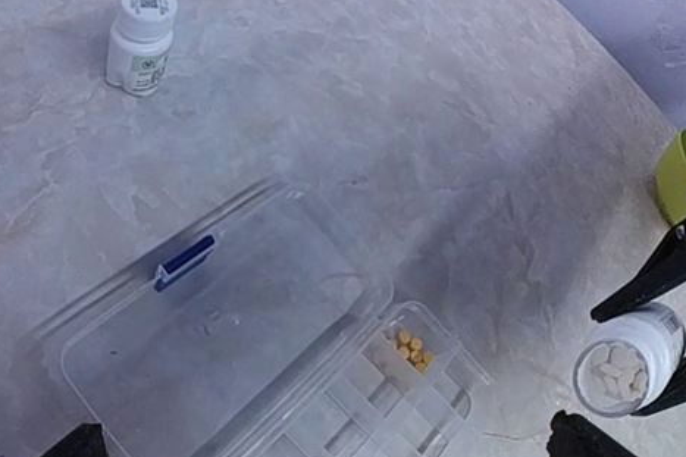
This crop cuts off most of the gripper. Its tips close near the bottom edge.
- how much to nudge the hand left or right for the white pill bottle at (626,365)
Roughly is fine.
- right 91 mm
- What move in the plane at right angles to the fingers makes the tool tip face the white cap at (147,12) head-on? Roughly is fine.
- left 74 mm, up 69 mm
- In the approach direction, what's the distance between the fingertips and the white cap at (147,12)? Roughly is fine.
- 152 mm
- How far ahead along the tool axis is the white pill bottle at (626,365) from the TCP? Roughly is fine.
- 34 mm
